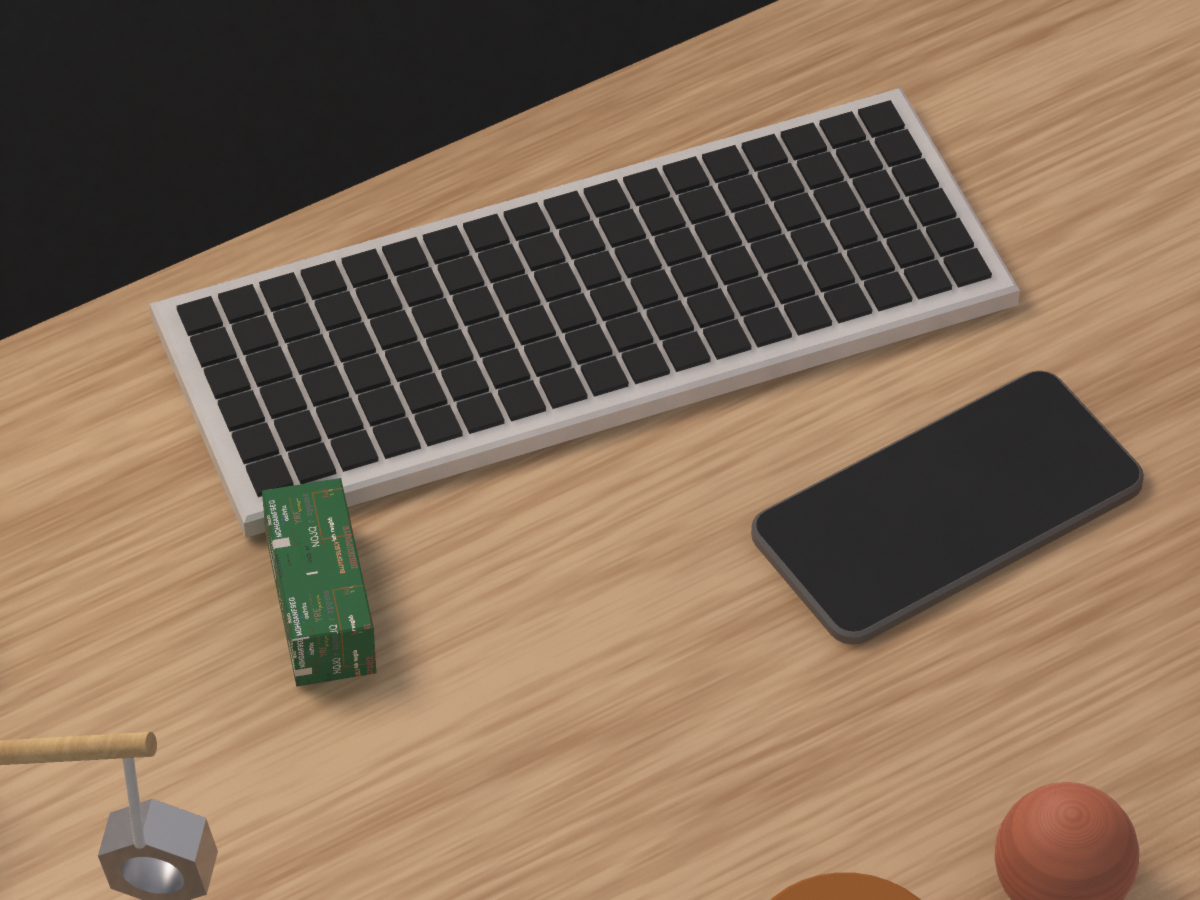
Relative to the camera, the ball seen at [1066, 846] sits at a depth of 176 cm.
In this image, the depth of the keyboard seen at [581, 306] is roughly 198 cm.
The nut seen at [163, 855] sits 143 cm from the camera.
The Euclidean distance from the phone seen at [946, 506] to the nut seen at [163, 855] measures 58 cm.
Looking through the camera, the spot at pixel [469, 50] is about 246 cm away.
Straight-line distance, the spot at pixel [657, 41] to the keyboard seen at [581, 306]: 59 cm.
The z-distance from the camera to the spot at pixel [798, 200] is 202 cm.
